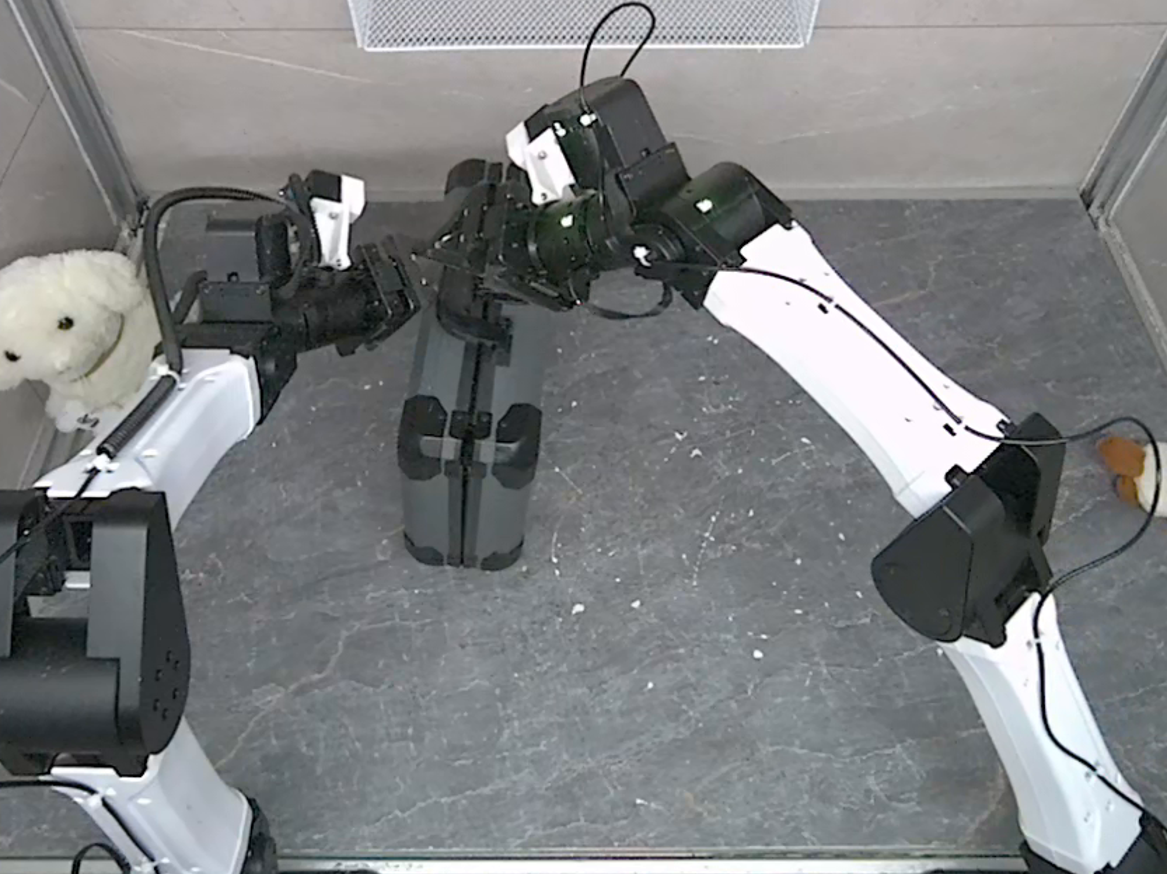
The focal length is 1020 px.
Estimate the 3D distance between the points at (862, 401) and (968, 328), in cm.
60.7
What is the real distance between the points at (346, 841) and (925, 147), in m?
0.945
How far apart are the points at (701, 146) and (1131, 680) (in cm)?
68.6
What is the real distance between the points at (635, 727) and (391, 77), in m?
0.705
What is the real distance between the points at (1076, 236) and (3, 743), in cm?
116.2
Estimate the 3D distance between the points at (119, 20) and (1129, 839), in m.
1.129
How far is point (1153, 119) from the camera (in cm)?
114.4
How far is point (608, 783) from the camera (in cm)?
82.0
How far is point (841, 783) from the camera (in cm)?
82.0
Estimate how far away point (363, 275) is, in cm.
80.9
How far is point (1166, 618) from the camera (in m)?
0.908
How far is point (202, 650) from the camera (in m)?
0.894
